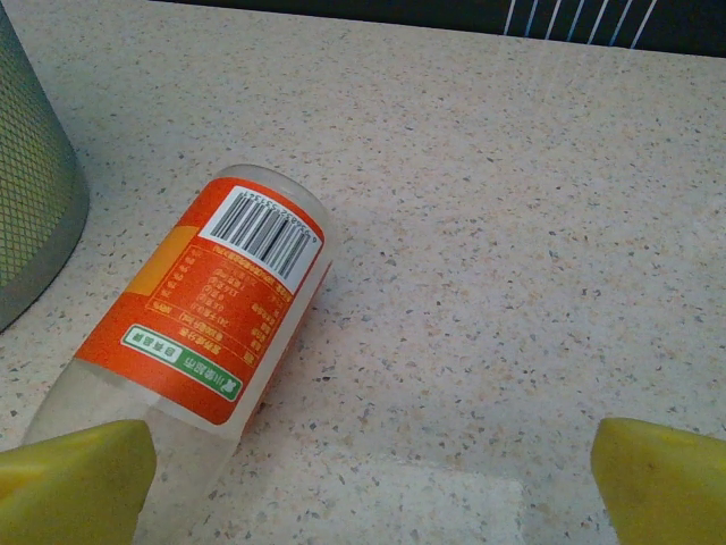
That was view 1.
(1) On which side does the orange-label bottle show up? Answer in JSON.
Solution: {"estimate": "left"}
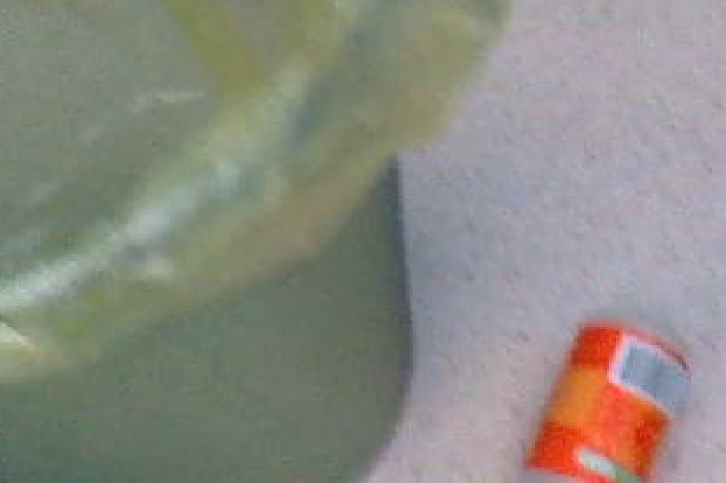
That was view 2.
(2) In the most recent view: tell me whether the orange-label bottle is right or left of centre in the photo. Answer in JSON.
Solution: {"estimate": "right"}
